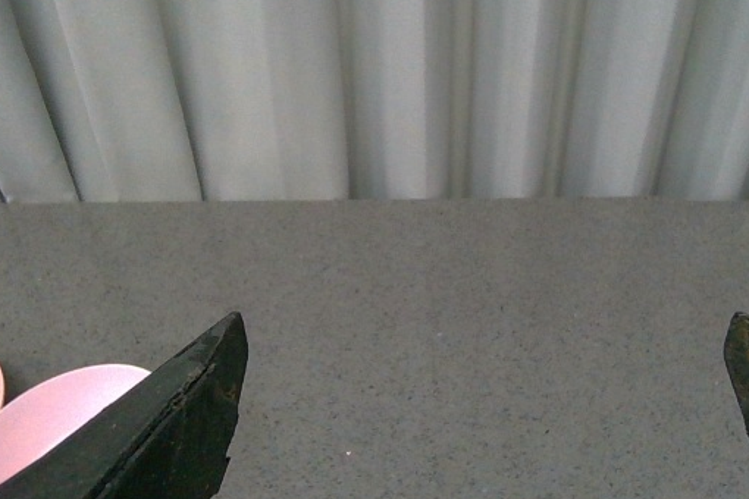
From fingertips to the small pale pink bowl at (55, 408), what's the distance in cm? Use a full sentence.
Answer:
The gap between the jaw tips and the small pale pink bowl at (55, 408) is about 40.9 cm.
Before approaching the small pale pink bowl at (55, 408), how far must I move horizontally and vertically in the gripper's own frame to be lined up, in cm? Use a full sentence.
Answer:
The sideways and vertical offset from the gripper's axis to the small pale pink bowl at (55, 408) is 26.0 cm to the left and 25.1 cm down.
